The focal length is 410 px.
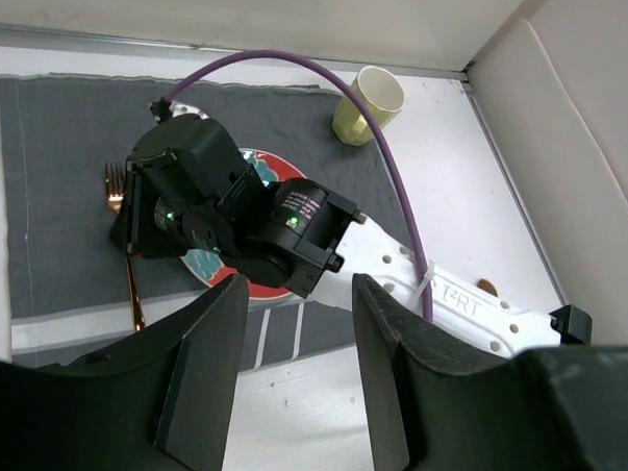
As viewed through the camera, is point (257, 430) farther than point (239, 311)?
Yes

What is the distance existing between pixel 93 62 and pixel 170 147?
1.295 feet

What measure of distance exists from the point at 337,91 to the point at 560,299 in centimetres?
56.3

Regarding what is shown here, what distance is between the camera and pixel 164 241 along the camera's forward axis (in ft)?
1.298

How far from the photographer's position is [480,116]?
0.870m

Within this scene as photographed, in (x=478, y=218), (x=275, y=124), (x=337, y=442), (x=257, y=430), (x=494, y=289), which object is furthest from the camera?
(x=478, y=218)

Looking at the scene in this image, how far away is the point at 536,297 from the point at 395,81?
457 millimetres

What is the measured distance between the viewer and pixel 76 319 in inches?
16.76

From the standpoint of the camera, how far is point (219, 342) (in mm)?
106

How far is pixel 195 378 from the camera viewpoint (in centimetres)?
8.6

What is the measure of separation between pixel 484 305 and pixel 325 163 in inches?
15.40

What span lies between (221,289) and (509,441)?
9.7 centimetres

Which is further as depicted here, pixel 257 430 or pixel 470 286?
pixel 257 430

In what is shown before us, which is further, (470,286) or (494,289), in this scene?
(494,289)

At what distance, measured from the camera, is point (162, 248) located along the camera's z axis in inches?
15.76

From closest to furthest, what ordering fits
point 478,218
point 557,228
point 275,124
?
point 275,124 < point 478,218 < point 557,228

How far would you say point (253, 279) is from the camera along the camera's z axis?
12.36 inches

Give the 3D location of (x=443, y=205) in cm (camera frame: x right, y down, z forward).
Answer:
(22.8, -5.2, 72.0)

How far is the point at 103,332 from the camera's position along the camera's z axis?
0.431 meters

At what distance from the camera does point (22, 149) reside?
47.1 cm

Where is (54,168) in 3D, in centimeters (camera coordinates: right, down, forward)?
(-30.6, -7.9, 47.6)

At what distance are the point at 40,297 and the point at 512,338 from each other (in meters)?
0.449

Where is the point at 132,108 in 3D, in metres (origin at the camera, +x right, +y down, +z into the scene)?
(-0.243, -0.170, 0.544)
